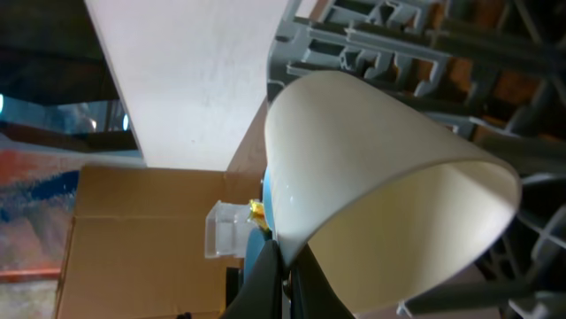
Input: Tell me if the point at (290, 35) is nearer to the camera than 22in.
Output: yes
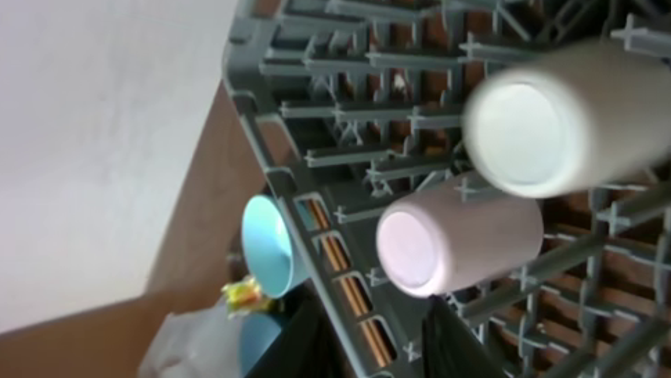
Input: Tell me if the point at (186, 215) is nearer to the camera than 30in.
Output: no
